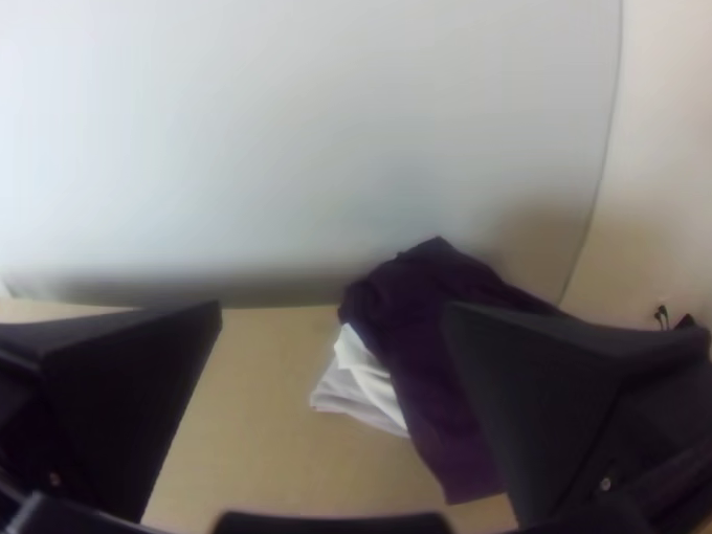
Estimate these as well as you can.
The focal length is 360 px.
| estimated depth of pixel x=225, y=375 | 46.7 cm. |
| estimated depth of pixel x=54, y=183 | 59.5 cm. |
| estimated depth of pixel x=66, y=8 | 35.1 cm. |
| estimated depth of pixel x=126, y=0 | 37.2 cm. |
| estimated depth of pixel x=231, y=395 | 44.3 cm. |
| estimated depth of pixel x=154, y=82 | 47.7 cm. |
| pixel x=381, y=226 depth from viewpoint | 68.9 cm. |
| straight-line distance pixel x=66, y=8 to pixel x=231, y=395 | 71.7 cm. |
